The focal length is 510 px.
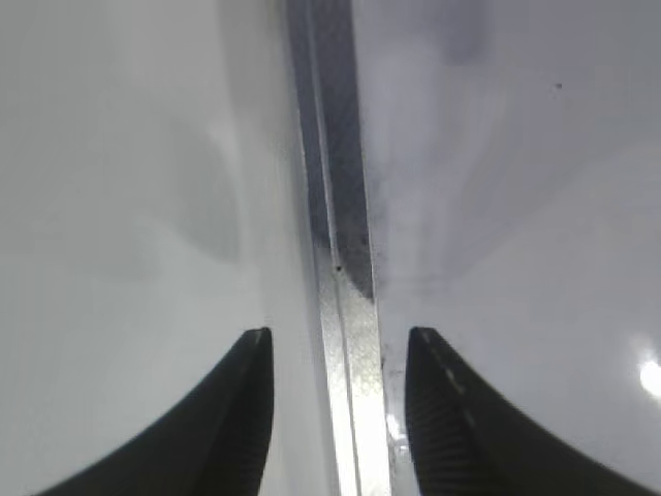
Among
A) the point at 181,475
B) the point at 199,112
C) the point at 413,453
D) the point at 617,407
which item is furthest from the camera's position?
the point at 617,407

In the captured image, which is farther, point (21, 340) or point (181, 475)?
point (21, 340)

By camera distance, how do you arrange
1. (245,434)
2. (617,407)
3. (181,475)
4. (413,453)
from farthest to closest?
(617,407), (413,453), (245,434), (181,475)

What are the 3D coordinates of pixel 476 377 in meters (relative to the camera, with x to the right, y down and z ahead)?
(0.027, 0.027, 0.093)

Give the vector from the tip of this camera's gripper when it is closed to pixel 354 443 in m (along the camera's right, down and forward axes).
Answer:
(0.005, 0.033, 0.045)

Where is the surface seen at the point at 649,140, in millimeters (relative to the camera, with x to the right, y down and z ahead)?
(93, -27, 150)

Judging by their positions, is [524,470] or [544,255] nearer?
[524,470]

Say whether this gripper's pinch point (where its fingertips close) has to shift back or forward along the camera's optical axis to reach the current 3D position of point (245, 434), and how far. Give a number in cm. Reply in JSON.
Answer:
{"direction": "back", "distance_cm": 3.1}

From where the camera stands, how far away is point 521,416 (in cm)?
8.1

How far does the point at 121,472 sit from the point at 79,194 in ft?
0.313

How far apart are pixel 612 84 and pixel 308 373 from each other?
0.124m

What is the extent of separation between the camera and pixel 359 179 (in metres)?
0.144

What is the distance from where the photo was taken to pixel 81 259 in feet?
0.474

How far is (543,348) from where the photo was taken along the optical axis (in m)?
0.164

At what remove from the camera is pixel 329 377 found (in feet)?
0.526

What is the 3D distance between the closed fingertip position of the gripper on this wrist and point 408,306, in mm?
42

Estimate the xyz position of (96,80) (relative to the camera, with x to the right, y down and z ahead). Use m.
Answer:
(-0.061, -0.040, 0.134)

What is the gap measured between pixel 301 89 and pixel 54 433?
4.99 inches

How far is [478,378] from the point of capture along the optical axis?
0.093m

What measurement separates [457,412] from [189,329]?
9.5 cm

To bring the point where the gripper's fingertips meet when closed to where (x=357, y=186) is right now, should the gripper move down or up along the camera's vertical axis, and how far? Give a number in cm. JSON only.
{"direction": "up", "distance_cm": 4.8}

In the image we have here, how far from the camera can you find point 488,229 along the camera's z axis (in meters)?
0.151

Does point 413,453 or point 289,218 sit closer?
point 413,453

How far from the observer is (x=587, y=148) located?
0.488ft

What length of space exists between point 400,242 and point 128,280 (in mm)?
80

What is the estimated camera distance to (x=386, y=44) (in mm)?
135

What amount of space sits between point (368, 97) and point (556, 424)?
0.124 metres
